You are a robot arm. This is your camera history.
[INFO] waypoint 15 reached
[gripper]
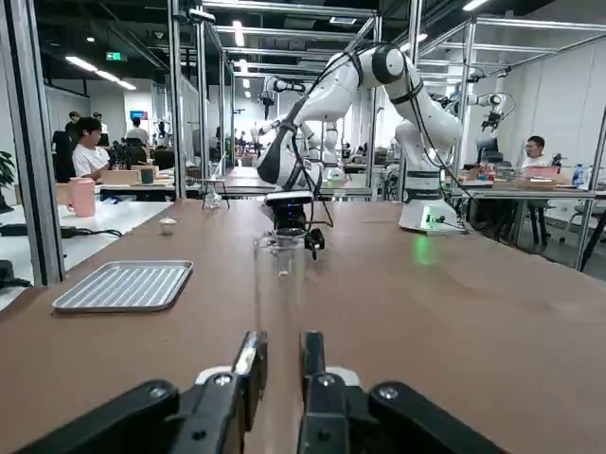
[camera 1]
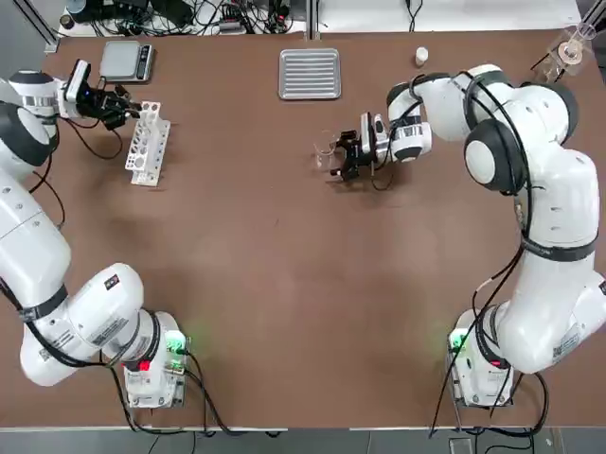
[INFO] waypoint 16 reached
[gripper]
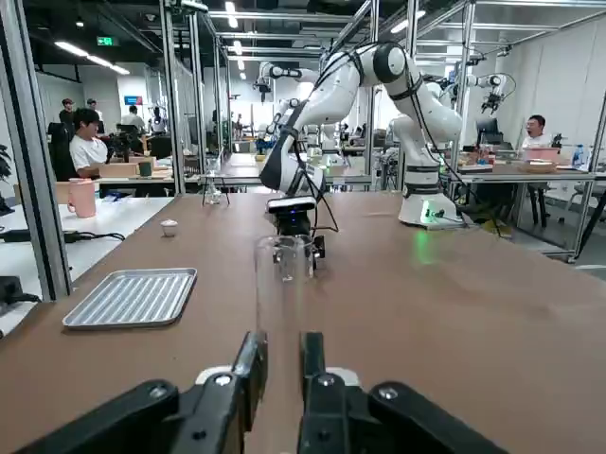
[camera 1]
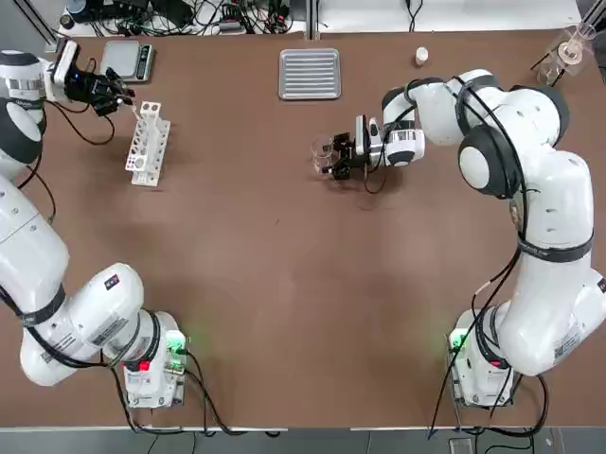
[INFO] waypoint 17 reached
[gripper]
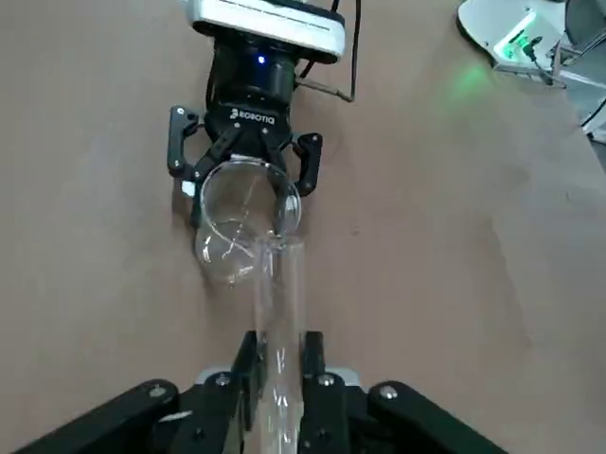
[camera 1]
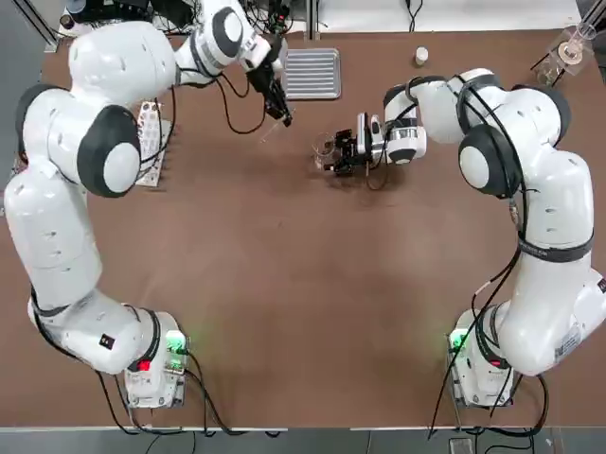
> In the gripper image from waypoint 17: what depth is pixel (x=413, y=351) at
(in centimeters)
I'd say 38.4 cm.
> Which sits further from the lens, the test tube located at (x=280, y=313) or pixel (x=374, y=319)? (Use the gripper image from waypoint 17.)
Farther: pixel (x=374, y=319)
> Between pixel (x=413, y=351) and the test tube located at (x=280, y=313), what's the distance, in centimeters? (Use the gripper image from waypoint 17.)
~28.7 cm
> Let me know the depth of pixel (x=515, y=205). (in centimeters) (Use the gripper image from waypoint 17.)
54.2 cm or so.
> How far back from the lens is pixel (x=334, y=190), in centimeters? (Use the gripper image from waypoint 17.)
The depth is 43.4 cm.
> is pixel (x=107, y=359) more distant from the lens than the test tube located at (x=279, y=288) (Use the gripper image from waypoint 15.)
yes
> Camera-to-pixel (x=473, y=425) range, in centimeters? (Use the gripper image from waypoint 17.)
It's about 37.3 cm away.
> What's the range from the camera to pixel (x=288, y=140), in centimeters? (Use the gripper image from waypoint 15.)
Around 95.2 cm.
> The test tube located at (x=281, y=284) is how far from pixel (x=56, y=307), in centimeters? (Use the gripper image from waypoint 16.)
It comes to 73.9 cm.
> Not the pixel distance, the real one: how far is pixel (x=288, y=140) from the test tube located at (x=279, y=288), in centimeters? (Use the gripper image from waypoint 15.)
roughly 85.1 cm
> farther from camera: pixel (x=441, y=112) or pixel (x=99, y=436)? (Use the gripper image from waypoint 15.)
Pixel (x=441, y=112) lies farther out.
